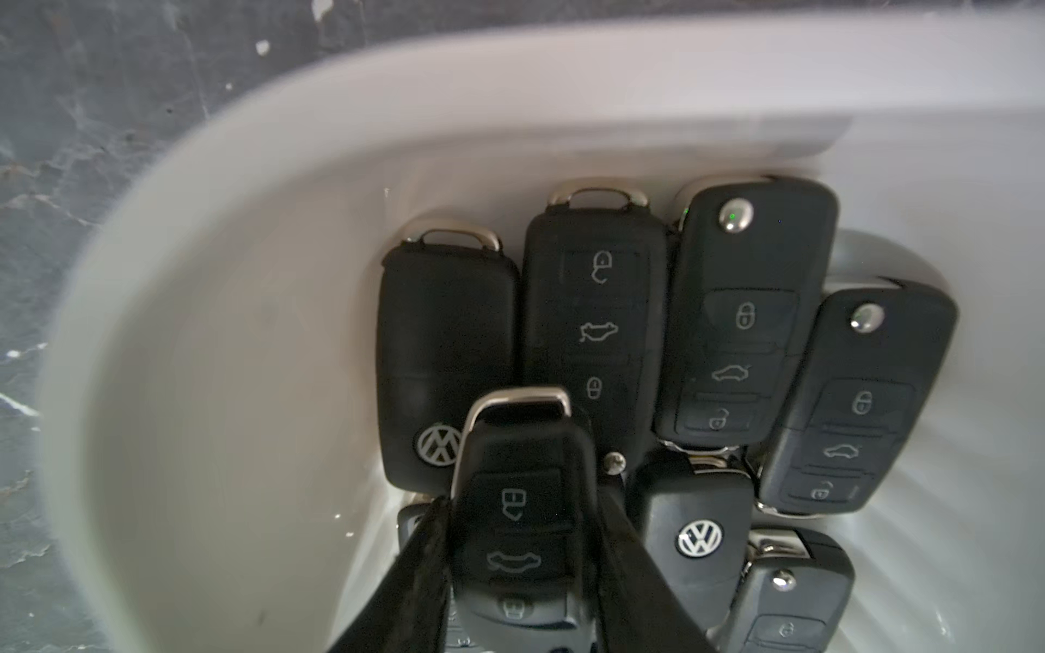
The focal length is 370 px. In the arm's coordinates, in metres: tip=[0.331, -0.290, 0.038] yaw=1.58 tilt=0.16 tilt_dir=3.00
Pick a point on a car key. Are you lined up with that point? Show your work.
Car key: pixel (523, 532)
Spot straight below the gripper: (522, 519)
Error right in the image ~ 0.000 m
Error up in the image ~ 0.015 m (measured parallel to the ground, though from here the point appears below the landing spot)
Image right, in the arm's axes = (cos(yaw), sin(yaw)) = (cos(1.58), sin(1.58)) = (-0.009, 1.000)
Image up, in the arm's axes = (-sin(yaw), cos(yaw)) = (-1.000, -0.009)
Move = error right * image right + error up * image up = 0.000 * (-0.009, 1.000) + 0.015 * (-1.000, -0.009) = (-0.015, 0.000) m
Target = tip + move = (0.331, -0.290) + (-0.015, 0.000) = (0.316, -0.290) m
Length of the move = sqrt((-0.015)**2 + 0.000**2) = 0.015 m
Lined up (within 0.02 m)? 0.015 < 0.02, so yes
